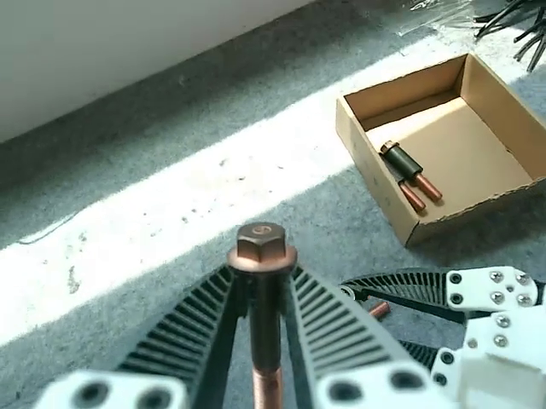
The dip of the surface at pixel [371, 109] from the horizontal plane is 89 deg.
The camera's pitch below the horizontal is 60 deg.
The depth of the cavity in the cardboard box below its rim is 4.9 cm.
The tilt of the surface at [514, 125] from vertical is 2 deg.
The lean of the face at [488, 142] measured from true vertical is 89 deg.
